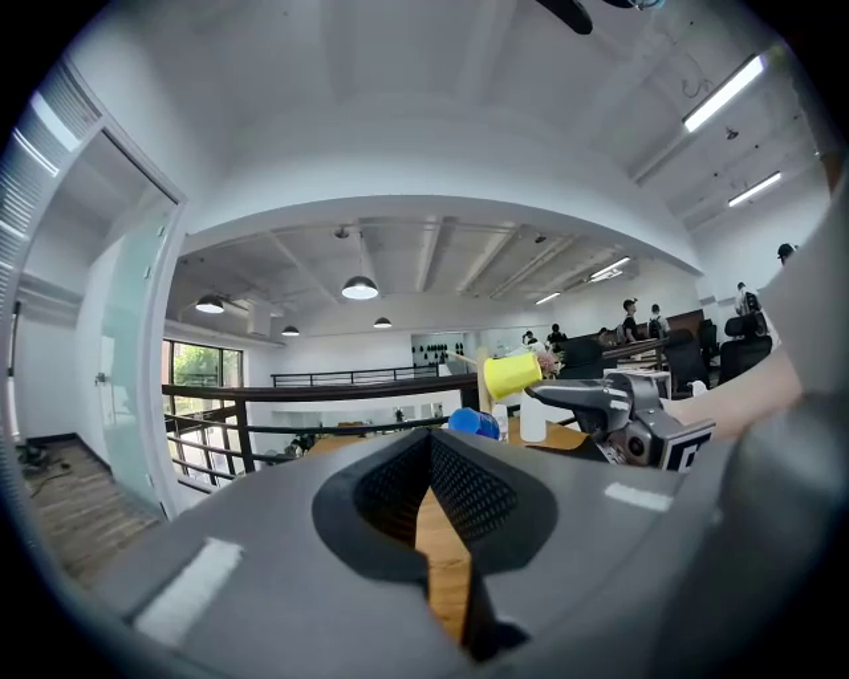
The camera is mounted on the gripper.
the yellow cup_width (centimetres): 6
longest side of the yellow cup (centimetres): 8
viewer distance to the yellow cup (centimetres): 29
